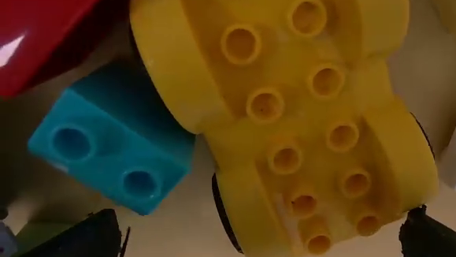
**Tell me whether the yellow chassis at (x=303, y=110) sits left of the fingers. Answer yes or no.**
no

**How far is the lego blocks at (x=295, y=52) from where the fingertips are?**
About 5.5 centimetres straight-line.

